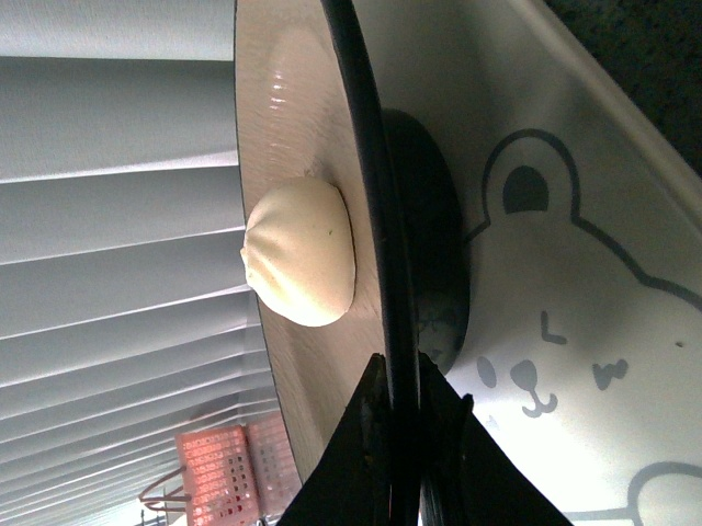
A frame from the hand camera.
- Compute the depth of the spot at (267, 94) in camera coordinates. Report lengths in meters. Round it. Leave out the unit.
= 0.20
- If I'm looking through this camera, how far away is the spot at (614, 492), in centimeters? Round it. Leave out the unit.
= 10
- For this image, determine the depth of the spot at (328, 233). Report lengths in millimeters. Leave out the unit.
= 146
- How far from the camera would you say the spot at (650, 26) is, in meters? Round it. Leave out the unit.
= 0.08
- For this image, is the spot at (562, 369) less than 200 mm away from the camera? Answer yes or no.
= yes
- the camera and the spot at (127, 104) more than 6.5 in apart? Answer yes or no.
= yes
